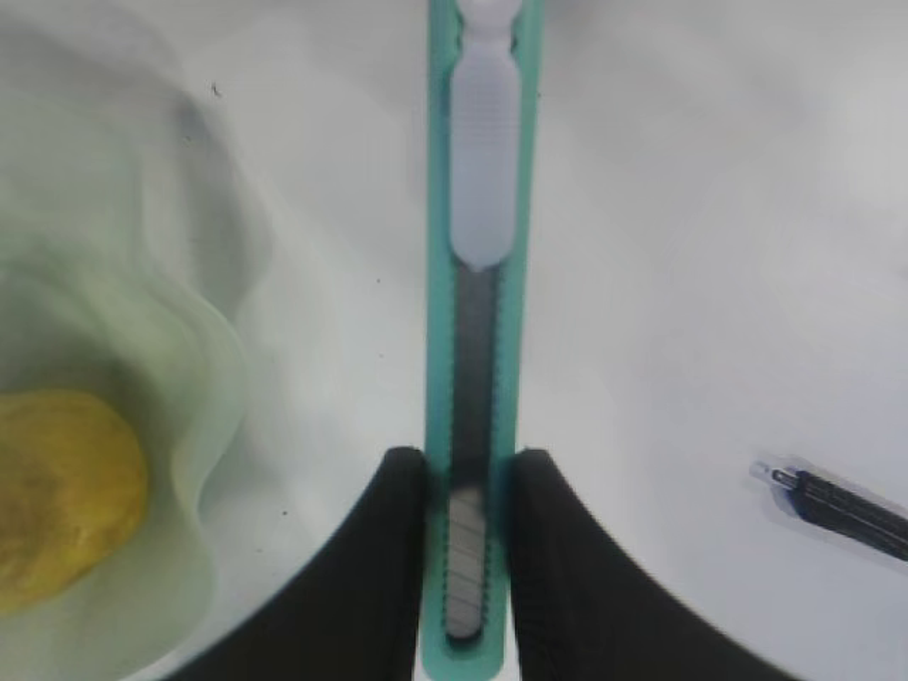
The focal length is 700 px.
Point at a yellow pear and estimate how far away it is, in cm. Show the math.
Location: (57, 491)
Edge pixels: (74, 392), (74, 580)
Size in the image = 580 − 392 = 188 px
Real size ≈ 5.9 cm
Distance from the camera = focal length × real size / size in the image = 700 × 5.9 / 188 = 22.0 cm
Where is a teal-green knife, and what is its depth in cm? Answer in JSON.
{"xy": [484, 213], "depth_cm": 9.5}
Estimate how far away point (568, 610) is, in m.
0.073
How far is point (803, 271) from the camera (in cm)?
24.4
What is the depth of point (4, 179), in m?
0.231
